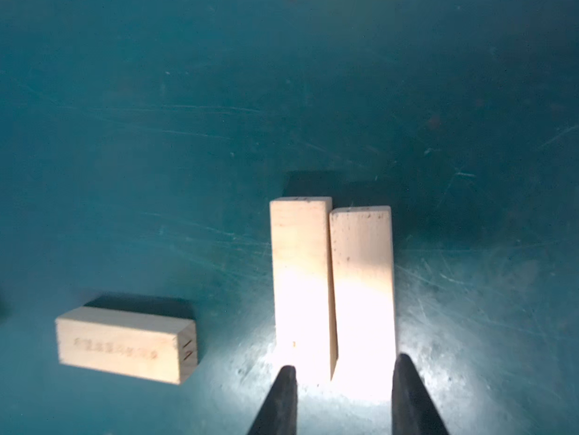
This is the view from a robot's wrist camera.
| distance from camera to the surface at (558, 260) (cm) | 11.2 |
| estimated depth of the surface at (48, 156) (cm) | 19.2 |
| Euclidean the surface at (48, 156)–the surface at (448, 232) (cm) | 21.3 |
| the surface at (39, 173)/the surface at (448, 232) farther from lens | surface at (39, 173) |
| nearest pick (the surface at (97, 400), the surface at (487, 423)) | surface at (487, 423) |
